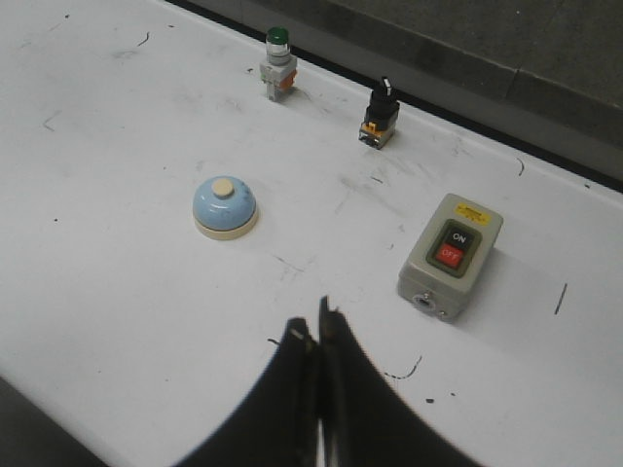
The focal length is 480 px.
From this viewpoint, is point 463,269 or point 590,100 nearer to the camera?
point 463,269

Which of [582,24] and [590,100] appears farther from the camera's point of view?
[582,24]

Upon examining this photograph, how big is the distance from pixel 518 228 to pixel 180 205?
338mm

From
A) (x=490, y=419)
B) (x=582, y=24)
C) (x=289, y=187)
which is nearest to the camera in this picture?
(x=490, y=419)

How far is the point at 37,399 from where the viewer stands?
0.363 m

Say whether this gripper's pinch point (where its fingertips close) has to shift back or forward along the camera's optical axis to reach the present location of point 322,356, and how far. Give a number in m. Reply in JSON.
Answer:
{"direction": "back", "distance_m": 0.023}

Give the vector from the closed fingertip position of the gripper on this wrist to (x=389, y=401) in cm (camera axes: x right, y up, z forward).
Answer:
(1.0, 0.4, -4.0)

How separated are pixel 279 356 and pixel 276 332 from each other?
32.0cm

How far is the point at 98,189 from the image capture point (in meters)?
0.486

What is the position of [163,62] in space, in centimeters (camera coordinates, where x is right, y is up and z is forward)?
(-18.6, 20.3, 61.5)

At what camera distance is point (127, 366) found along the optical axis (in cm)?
38.0

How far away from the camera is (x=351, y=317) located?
41.6cm

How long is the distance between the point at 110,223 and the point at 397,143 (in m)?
0.316

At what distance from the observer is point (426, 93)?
571mm

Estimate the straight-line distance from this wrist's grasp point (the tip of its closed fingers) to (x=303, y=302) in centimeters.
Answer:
30.8

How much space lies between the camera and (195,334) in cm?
39.9

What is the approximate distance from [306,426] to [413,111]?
1.797 ft

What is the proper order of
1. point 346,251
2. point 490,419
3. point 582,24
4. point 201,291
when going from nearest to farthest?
1. point 490,419
2. point 201,291
3. point 346,251
4. point 582,24

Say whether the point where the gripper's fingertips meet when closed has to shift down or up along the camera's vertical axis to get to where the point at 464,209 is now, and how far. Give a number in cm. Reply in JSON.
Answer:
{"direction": "up", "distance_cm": 4.3}

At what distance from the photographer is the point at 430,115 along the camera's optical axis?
22.62 inches

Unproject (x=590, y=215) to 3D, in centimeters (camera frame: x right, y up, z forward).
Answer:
(28.8, 0.7, 49.4)

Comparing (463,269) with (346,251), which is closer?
(463,269)

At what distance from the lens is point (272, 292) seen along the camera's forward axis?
426 mm

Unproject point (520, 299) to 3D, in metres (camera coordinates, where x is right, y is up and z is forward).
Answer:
(0.190, -0.069, 0.434)

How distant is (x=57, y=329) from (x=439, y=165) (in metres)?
0.401

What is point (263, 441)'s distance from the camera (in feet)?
0.218

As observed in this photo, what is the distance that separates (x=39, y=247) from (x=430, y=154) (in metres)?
0.406
